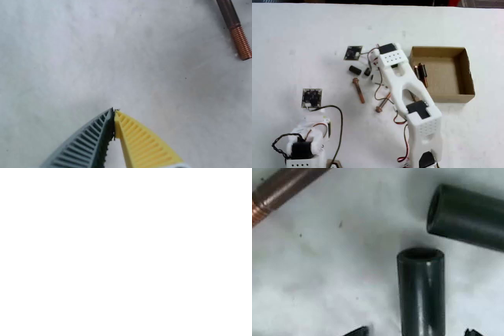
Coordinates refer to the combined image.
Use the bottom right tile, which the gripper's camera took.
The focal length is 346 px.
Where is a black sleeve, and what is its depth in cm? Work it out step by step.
Location: (421, 295)
Edge pixels: (399, 297), (444, 295)
Apparent size = √((444 − 399)² + (297 − 295)²) = 45 px
Physical size ≈ 1.7 cm
Depth = focal length × physical size / apparent size = 346 × 1.7 / 45 = 13.1 cm
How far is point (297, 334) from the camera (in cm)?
15.1
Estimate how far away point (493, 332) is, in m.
0.16
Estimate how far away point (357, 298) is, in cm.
14.5
